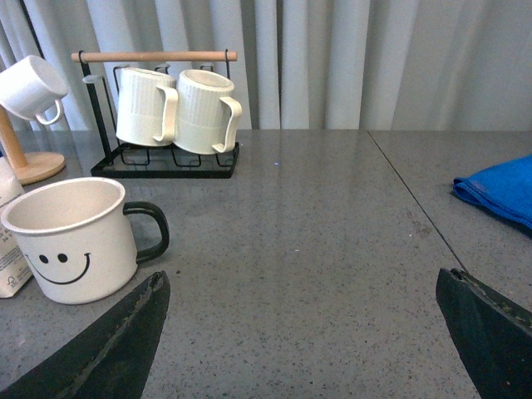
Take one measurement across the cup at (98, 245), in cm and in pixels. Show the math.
Physical span ≈ 11.7 cm
Edge pixels: (60, 181), (123, 286)
Span in the image = √((123 − 60)² + (286 − 181)²) = 122 px
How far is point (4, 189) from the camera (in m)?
0.290
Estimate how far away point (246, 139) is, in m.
0.679
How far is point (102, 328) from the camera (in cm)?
7.4
